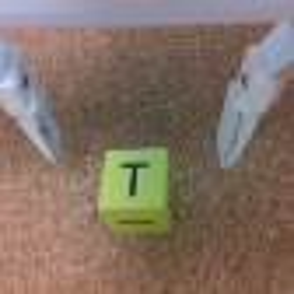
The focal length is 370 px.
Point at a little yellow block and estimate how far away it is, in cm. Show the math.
Position in the image: (138, 190)
Opposite edges: (99, 190), (169, 190)
Size in pixels = 169 − 99 = 70 px
True size ≈ 3.5 cm
Depth = focal length × true size ÷ size in pixels = 370 × 3.5 ÷ 70 = 18.5 cm
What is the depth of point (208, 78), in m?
0.267
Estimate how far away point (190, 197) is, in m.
0.216
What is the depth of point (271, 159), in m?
0.223
